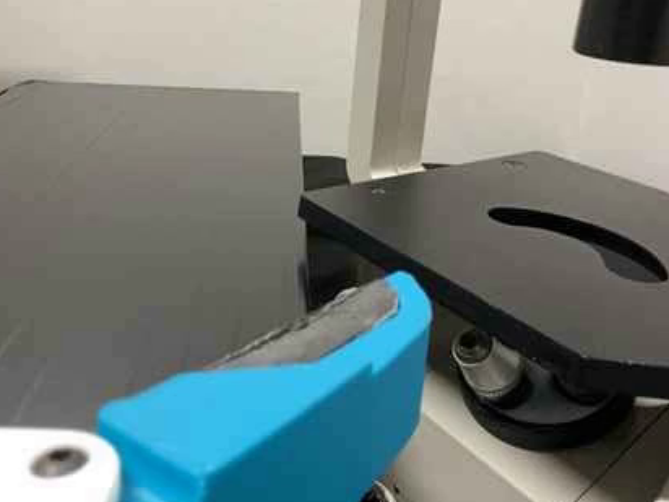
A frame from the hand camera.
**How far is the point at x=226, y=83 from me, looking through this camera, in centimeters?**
I'd say 106 cm.

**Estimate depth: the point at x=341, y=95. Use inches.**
That's 42 in.

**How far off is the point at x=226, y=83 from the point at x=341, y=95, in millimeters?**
Estimated: 170 mm.

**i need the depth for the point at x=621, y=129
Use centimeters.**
Around 102 cm.

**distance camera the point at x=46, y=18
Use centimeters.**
Maybe 102 cm.

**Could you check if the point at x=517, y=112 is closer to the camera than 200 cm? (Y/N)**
Y

